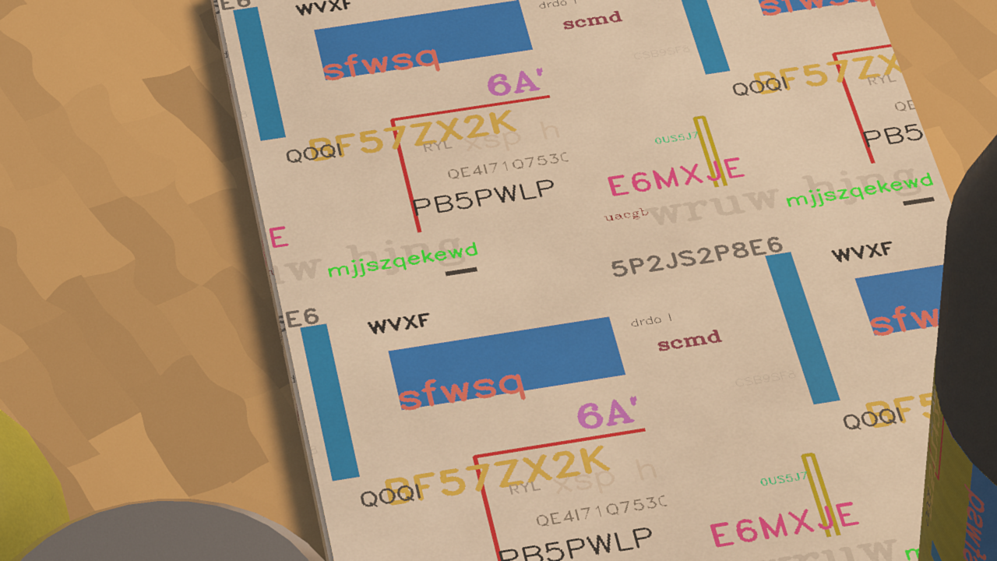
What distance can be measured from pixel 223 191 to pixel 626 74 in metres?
0.104

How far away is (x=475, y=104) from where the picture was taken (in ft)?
3.222

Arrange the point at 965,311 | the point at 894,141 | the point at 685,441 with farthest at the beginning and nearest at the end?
the point at 894,141 → the point at 685,441 → the point at 965,311

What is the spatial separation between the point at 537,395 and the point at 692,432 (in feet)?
0.122

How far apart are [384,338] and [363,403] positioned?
21 millimetres

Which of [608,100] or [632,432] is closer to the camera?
[632,432]

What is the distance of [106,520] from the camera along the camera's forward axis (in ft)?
2.498

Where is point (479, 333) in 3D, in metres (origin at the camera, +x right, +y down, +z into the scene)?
(-0.004, 0.012, 0.929)

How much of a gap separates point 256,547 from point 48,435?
17.8cm

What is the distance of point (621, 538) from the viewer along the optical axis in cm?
88.6

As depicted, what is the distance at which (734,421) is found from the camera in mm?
909

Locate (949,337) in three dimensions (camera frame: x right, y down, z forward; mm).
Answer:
(80, 10, 707)

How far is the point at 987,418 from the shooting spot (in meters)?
0.701

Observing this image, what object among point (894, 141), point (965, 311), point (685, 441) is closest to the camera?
point (965, 311)

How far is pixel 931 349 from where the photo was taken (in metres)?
0.922

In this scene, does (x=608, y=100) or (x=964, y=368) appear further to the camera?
(x=608, y=100)

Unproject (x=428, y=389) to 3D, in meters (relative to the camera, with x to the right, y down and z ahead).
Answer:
(-0.016, 0.025, 0.917)

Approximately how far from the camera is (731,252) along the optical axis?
3.101 ft

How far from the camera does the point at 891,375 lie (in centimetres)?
91.7

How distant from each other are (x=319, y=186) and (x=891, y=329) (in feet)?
0.474

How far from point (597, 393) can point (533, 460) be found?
0.025m

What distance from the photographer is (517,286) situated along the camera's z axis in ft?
3.081

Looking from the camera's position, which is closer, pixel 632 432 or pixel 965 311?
pixel 965 311
